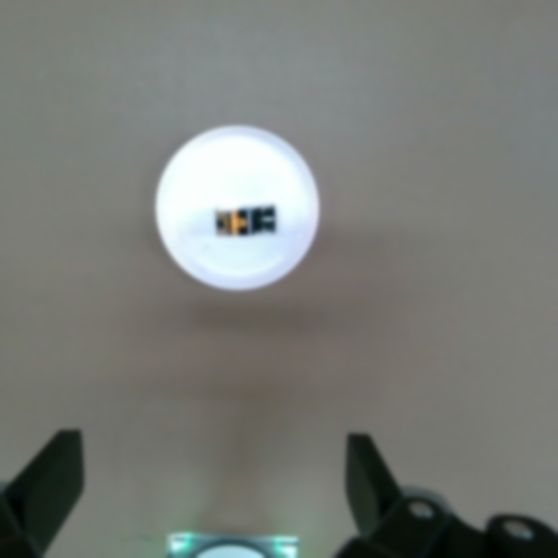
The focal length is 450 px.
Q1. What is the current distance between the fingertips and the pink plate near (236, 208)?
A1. The pink plate near (236, 208) is 38.2cm away.

